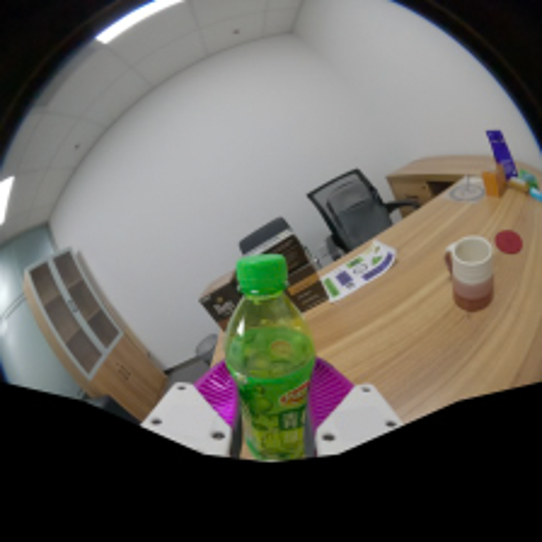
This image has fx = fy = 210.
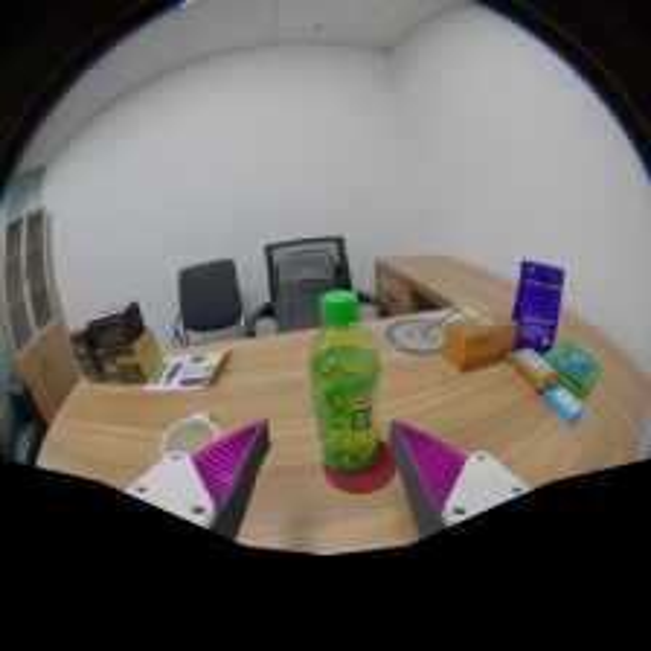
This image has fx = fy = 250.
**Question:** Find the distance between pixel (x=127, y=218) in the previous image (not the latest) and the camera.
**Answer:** Pixel (x=127, y=218) in the previous image (not the latest) has a depth from the camera of 1.54 meters.

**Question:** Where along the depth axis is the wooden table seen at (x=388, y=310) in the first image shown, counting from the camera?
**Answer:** The distance between the camera and the wooden table seen at (x=388, y=310) in the first image shown comes out to 0.32 meters.

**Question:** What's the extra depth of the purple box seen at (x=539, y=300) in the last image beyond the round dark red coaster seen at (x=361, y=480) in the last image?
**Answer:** The distance from the camera to the purple box seen at (x=539, y=300) in the last image exceeds that to the round dark red coaster seen at (x=361, y=480) in the last image by 0.14 meters.

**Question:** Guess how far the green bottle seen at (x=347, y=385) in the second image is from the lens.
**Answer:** The green bottle seen at (x=347, y=385) in the second image has a depth from the camera of 0.19 meters.

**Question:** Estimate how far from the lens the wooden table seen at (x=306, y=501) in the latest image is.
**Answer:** The wooden table seen at (x=306, y=501) in the latest image has a depth from the camera of 0.23 meters.

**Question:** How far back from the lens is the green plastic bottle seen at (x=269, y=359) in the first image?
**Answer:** The z-distance from the camera to the green plastic bottle seen at (x=269, y=359) in the first image is 0.09 meters.

